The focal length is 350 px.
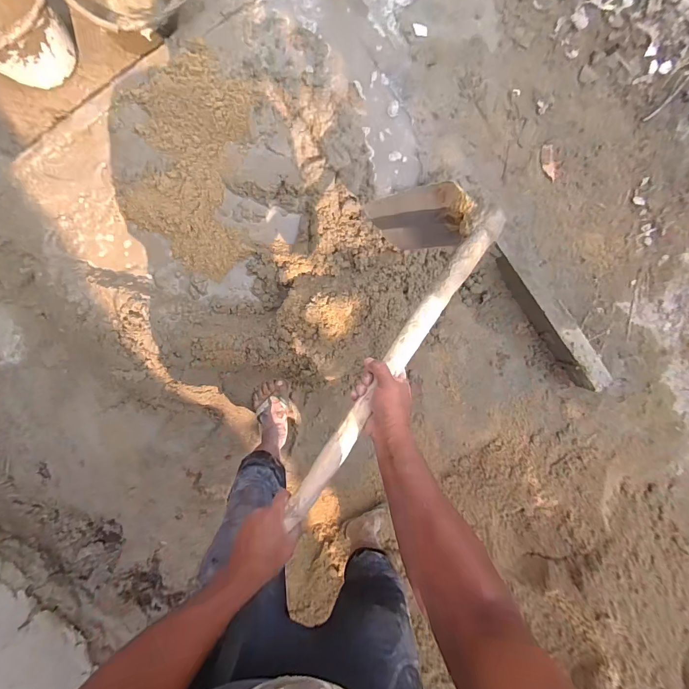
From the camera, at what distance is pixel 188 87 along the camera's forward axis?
0.87 meters

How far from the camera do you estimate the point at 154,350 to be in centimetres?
95.2

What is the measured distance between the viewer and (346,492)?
1310 millimetres

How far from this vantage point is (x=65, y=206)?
0.92 metres

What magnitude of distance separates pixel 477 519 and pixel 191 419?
104.3 centimetres

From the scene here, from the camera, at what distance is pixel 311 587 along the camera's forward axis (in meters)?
1.27

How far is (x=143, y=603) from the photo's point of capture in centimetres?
121.2

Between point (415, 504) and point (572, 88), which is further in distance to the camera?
point (572, 88)

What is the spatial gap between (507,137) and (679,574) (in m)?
1.80

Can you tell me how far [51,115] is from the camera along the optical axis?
3.284ft

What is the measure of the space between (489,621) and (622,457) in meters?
1.37

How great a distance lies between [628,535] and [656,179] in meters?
1.28

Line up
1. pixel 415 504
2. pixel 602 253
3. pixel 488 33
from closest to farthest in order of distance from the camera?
1. pixel 415 504
2. pixel 488 33
3. pixel 602 253

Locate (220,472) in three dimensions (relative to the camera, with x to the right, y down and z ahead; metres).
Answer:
(-0.426, 0.436, 1.232)

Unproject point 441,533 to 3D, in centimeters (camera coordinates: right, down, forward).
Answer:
(11.5, 22.2, 43.6)

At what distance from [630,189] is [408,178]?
812 mm

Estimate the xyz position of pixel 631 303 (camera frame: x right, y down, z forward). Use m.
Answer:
(1.016, -0.150, 1.276)

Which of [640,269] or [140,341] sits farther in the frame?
[640,269]

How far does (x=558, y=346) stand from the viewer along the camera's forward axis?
1.20 metres

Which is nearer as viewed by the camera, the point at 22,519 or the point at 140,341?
the point at 140,341

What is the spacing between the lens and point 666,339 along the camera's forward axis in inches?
52.58

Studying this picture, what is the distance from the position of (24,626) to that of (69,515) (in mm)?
276

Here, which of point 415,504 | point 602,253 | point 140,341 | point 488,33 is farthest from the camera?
point 602,253
